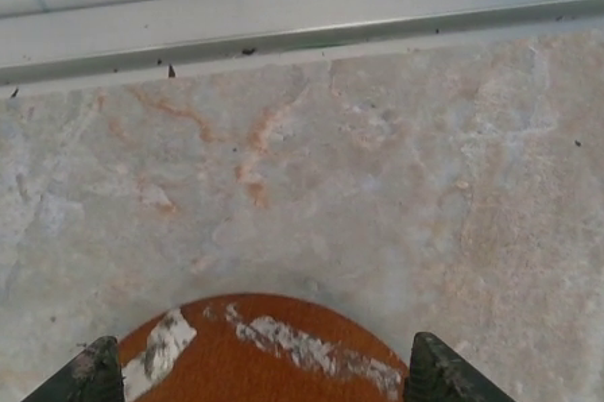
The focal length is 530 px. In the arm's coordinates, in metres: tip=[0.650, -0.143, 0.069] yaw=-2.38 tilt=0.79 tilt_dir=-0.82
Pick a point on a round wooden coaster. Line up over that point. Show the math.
Round wooden coaster: at (266, 401)
Spot straight below the gripper: (262, 359)
Error right in the image ≈ 0.001 m
Error up in the image ≈ -0.011 m
Image right, in the arm's axes = (cos(yaw), sin(yaw)) = (cos(-2.38), sin(-2.38)) = (-0.724, -0.690)
Image up, in the arm's axes = (-sin(yaw), cos(yaw)) = (0.690, -0.724)
Move = error right * image right + error up * image up = 0.001 * (-0.724, -0.690) + (-0.011) * (0.690, -0.724) = (-0.008, 0.007) m
Target = tip + move = (0.650, -0.143) + (-0.008, 0.007) = (0.642, -0.136) m
Length of the move = sqrt((-0.008)^2 + 0.007^2) = 0.011 m
Lined up already (within 0.02 m)? 0.011 < 0.02, so yes
